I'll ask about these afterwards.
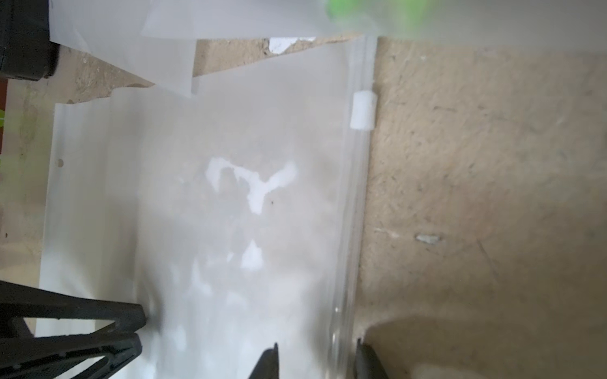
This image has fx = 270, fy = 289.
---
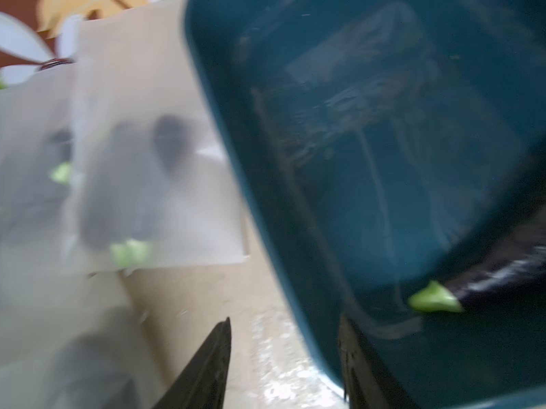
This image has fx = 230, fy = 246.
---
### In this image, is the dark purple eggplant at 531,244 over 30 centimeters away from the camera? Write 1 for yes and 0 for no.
0

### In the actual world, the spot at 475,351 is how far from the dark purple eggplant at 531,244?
About 7.1 centimeters.

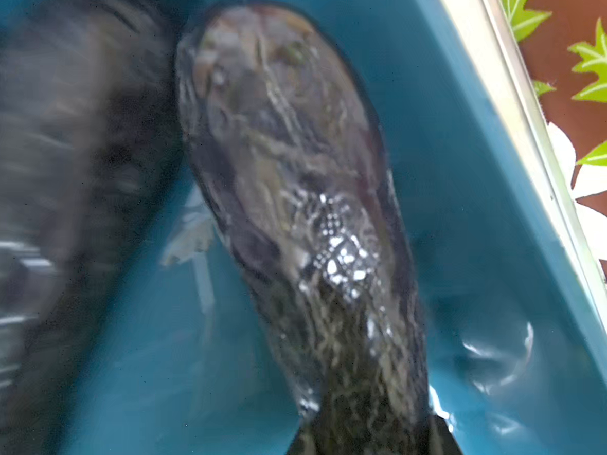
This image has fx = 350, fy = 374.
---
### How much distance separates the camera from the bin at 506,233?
Maybe 7.9 centimeters.

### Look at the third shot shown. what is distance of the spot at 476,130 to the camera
I'd estimate 7.7 centimeters.

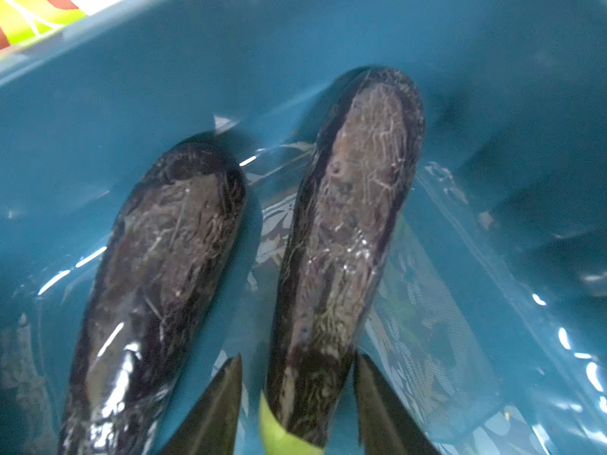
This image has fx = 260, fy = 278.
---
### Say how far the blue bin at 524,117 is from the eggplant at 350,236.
Around 6.8 centimeters, point to point.

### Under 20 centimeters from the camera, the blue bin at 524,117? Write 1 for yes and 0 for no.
1

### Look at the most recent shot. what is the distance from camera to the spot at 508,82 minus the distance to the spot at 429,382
Something like -2.6 centimeters.

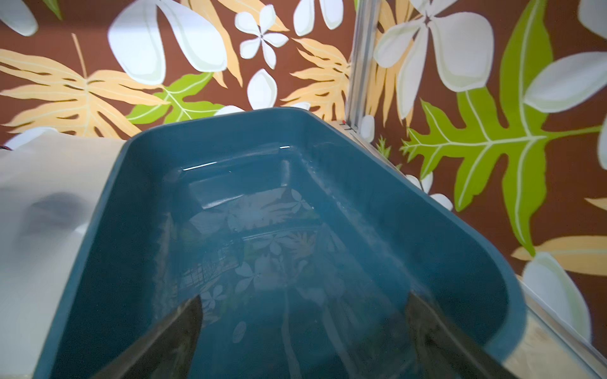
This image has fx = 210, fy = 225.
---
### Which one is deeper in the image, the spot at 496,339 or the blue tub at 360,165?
The blue tub at 360,165 is farther.

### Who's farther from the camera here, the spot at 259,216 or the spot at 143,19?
The spot at 143,19 is further.

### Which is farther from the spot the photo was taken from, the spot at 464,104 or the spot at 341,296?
The spot at 464,104 is deeper.

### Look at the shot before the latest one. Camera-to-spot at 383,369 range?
It's 11.3 centimeters away.

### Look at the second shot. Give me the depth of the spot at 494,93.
I'd estimate 17.2 centimeters.

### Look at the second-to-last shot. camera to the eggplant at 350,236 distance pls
That's 8.7 centimeters.

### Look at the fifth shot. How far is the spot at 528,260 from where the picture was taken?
I'd estimate 24.2 centimeters.

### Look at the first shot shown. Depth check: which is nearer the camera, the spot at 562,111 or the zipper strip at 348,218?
It looks like the spot at 562,111 is nearer.

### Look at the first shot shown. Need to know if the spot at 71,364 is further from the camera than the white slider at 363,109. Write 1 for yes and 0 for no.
1

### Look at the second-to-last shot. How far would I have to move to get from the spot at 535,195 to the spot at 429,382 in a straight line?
About 8.1 centimeters.

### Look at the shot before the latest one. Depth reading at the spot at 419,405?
Maybe 11.0 centimeters.

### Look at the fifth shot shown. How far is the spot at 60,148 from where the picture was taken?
Depth: 34.5 centimeters.

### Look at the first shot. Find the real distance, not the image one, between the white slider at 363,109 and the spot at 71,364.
Around 19.2 centimeters.

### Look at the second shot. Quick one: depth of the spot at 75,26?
Approximately 38.2 centimeters.

